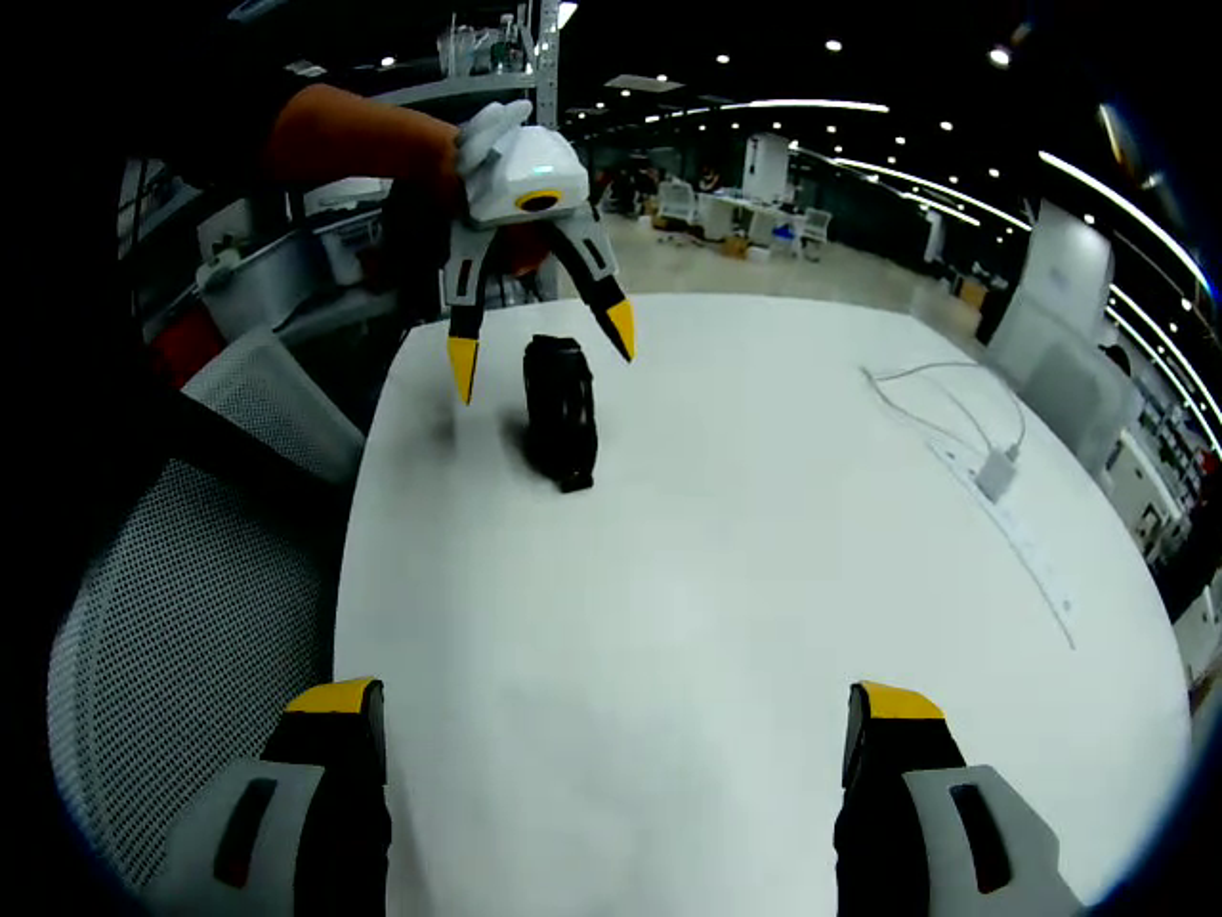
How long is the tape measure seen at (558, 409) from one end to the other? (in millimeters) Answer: 114 mm.
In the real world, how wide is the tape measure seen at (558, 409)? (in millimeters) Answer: 49 mm.
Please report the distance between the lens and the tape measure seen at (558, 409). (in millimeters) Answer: 275 mm.
